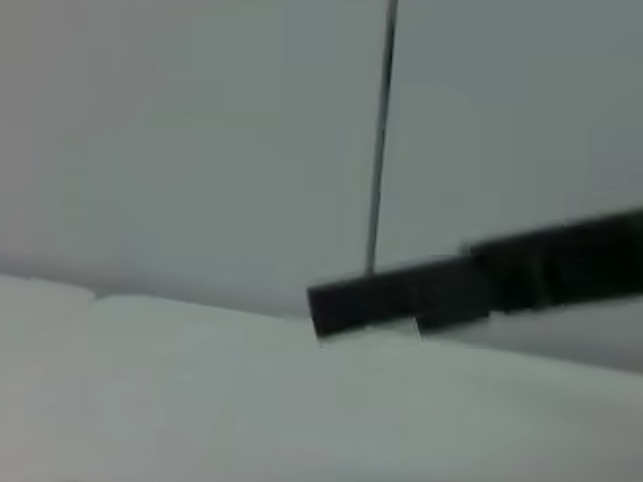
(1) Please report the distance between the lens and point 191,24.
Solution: 76.1 cm
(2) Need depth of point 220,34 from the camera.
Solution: 75.7 cm
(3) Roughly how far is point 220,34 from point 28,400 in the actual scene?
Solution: 28.1 cm
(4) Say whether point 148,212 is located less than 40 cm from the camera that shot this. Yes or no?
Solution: no
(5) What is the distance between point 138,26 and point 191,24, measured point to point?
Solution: 3.8 cm
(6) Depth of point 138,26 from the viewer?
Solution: 77.3 cm
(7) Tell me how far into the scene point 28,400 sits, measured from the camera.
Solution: 59.2 cm
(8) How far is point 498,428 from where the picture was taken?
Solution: 60.6 cm
